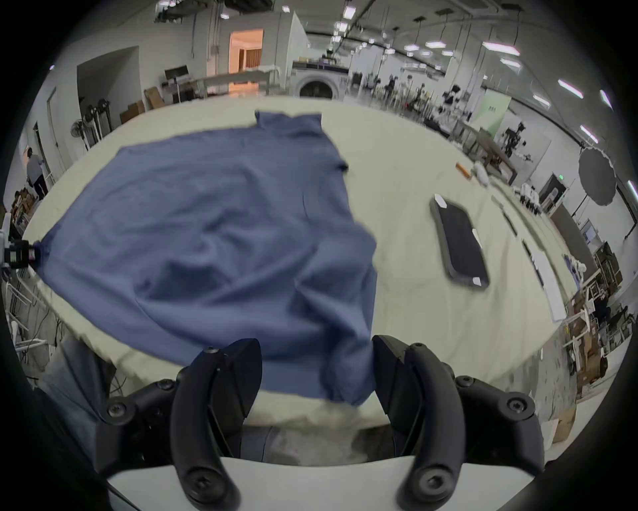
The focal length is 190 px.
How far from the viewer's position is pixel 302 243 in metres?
0.18

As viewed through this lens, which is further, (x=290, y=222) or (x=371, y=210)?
(x=371, y=210)

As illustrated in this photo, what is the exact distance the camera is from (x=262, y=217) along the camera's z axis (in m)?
0.20

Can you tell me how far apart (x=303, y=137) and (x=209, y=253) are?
300 millimetres

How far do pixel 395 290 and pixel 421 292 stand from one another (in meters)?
0.03

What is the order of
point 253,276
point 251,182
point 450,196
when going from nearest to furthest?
point 253,276, point 251,182, point 450,196

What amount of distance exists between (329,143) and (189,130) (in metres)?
0.40

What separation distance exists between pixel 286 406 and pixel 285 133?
434 millimetres

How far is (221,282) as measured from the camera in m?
0.15

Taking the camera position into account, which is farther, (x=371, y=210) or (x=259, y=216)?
(x=371, y=210)

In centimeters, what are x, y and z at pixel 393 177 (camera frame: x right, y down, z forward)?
(13.6, -14.3, 30.9)

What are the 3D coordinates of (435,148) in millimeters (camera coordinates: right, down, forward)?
(419, -387, 529)

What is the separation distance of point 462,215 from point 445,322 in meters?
0.21

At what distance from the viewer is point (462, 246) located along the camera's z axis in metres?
0.22

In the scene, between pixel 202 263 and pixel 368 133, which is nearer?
pixel 202 263

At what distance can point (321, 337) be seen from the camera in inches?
4.46

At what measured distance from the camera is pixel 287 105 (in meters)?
0.57

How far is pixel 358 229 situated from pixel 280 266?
85 millimetres

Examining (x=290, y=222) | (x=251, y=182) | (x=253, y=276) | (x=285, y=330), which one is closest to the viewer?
(x=285, y=330)

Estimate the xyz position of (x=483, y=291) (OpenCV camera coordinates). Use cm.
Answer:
(22.1, 4.8, 18.7)

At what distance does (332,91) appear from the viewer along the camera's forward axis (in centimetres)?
150.6

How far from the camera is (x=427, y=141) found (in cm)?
57.5

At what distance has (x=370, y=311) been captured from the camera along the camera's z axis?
0.482ft
